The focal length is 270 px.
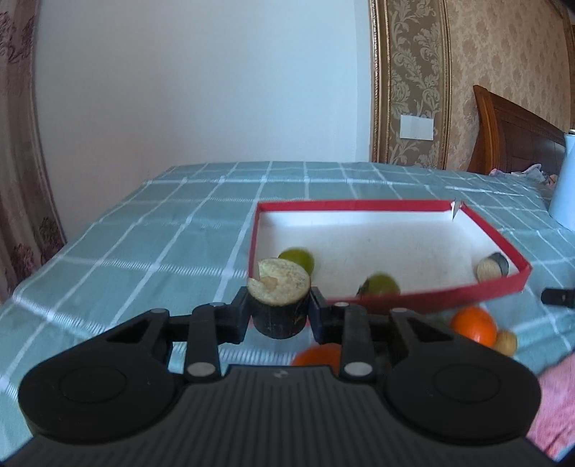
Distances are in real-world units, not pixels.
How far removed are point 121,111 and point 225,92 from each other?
0.362 m

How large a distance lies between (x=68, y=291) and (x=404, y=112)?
1.050 metres

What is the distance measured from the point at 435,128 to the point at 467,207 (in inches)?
29.27

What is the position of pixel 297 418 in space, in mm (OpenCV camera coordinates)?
(3, 39, 45)

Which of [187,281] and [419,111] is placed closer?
[187,281]

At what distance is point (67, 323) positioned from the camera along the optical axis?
0.619ft

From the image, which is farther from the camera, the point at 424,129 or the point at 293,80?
the point at 424,129

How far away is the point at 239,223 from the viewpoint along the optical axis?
14.99 inches

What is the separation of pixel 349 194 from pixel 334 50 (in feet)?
2.083

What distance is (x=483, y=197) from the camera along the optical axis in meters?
0.487

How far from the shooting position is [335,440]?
0.126 feet

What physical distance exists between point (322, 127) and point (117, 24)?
2.741ft

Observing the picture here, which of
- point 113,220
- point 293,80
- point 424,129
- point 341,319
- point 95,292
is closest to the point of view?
point 341,319

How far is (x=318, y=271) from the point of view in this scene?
27.1 centimetres

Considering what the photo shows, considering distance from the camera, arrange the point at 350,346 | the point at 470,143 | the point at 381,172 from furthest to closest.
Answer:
the point at 470,143
the point at 381,172
the point at 350,346

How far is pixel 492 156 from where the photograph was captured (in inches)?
35.53

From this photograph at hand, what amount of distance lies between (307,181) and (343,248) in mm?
267

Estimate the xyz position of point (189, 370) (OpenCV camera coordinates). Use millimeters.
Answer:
(-24, 38, 60)

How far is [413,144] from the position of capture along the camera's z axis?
0.905m

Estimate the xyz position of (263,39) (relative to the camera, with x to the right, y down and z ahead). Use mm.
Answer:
(-54, -619, 724)

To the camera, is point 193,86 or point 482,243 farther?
point 193,86

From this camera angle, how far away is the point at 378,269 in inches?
10.75

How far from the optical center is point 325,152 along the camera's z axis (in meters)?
0.940
